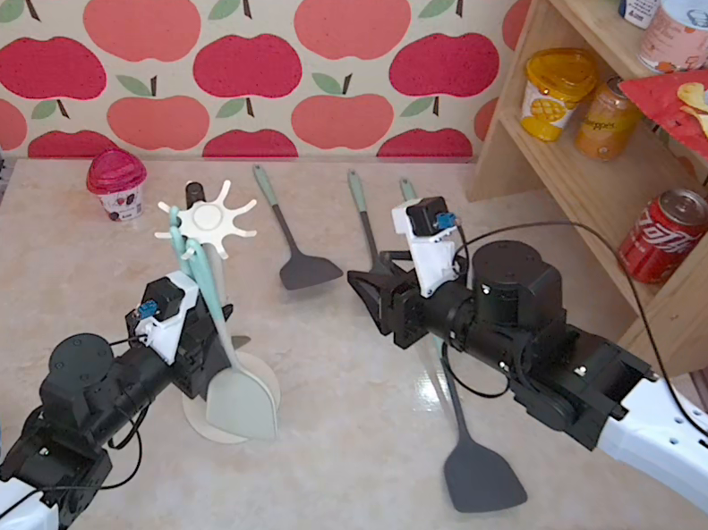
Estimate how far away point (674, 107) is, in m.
0.661
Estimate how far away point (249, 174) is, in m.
1.219
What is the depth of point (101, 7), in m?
1.031
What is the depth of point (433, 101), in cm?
118.6
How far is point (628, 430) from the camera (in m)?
0.497
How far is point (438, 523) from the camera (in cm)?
83.0
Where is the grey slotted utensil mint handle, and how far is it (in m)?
(476, 479), 0.883 m
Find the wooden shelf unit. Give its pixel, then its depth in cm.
(678, 249), 73.5 cm
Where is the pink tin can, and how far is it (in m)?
(684, 31), 0.680 m
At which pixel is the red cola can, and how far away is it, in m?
(659, 240), 0.739 m
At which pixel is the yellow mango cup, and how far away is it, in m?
(558, 78), 0.909 m
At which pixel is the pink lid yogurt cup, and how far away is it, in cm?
(115, 177), 107.2 cm
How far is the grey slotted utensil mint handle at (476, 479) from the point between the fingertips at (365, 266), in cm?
37.4
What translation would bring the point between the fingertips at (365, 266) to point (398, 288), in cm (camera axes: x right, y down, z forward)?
2.0, 1.5, -8.6
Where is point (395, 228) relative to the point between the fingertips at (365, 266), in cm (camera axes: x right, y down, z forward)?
1.6, -4.4, -9.1
